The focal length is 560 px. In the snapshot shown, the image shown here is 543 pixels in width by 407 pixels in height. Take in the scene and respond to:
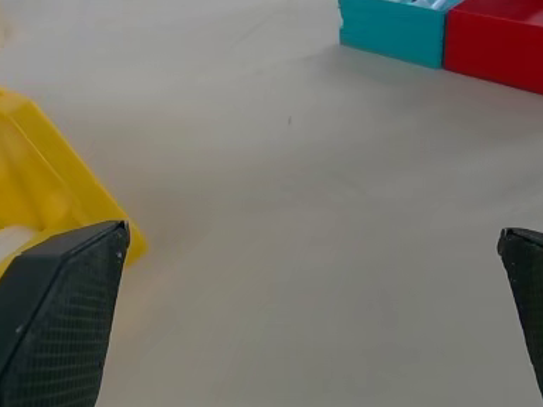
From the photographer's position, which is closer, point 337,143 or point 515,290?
point 515,290

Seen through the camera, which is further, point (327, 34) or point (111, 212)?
point (327, 34)

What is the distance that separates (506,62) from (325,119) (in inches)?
4.12

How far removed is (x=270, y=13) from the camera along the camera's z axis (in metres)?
0.45

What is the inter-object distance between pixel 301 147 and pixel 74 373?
23.4cm

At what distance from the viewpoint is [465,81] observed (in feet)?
1.07

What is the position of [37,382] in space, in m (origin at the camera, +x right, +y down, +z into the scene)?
(-0.027, 0.021, 0.064)

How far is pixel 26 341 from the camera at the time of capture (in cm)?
6.3

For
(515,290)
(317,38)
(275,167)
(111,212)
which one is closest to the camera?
(515,290)

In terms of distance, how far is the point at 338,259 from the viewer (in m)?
0.23

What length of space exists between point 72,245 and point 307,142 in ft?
0.74

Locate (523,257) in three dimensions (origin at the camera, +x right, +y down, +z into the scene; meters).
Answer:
(0.043, 0.009, 0.093)

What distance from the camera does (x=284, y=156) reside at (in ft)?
0.96

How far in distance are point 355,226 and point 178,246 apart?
3.07 inches

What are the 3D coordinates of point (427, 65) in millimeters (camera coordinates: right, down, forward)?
(98, -86, 347)

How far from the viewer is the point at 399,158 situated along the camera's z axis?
0.903 feet

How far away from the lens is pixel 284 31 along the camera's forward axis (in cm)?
42.1

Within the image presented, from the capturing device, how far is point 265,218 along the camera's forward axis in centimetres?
25.4

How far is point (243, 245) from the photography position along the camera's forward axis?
24.1 centimetres

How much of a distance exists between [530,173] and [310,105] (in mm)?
132

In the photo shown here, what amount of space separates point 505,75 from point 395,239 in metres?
0.14

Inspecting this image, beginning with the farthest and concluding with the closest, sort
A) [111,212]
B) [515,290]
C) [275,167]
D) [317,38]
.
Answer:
[317,38] > [275,167] > [111,212] > [515,290]
